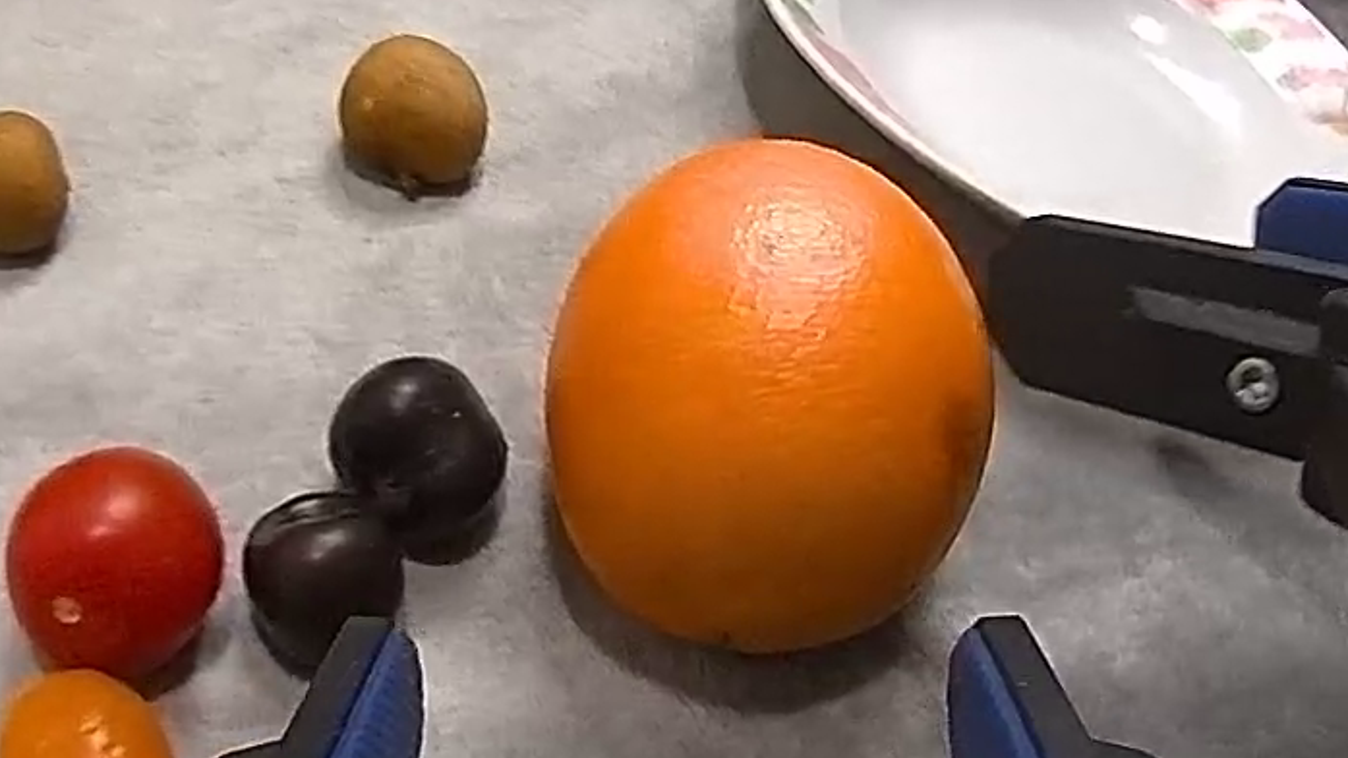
1. If the image were rotated 90 degrees clockwise, would the orange at <768, 354> be below or above the red tomato at <113, 565>?
below
2. Suppose I rotate this shot 90° clockwise to make it portrait. Will the orange at <768, 354> sit higher or lower in the frame than the red tomato at <113, 565>?
lower
3. Which side of the photo, top or bottom, should a crop start from so that the red tomato at <113, 565> disappears before the orange at <768, 354>?
bottom
4. Plotting raw top-origin pixel (x, y) centers on a standard y-up chart, which point sits nearer the chart's bottom, the orange at <768, 354> or the red tomato at <113, 565>?
the orange
